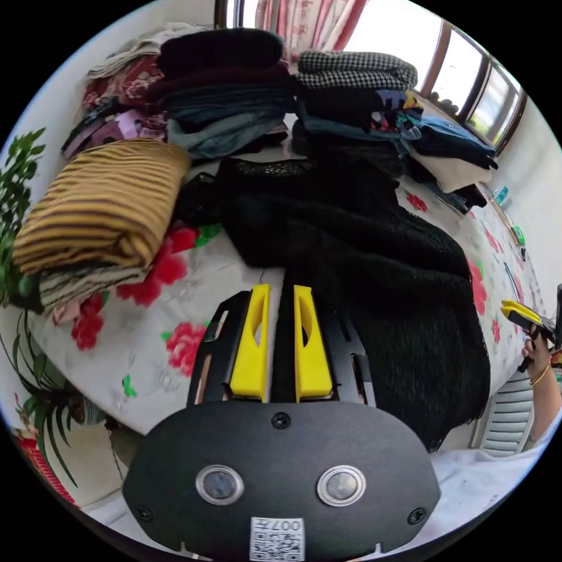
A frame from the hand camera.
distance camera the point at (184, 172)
Around 305 mm.
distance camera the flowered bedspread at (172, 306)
Around 304 mm.
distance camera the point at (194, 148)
Around 438 mm.
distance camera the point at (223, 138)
Around 458 mm.
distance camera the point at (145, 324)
Around 285 mm.
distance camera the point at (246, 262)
Around 349 mm.
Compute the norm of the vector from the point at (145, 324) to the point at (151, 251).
Around 178 mm.
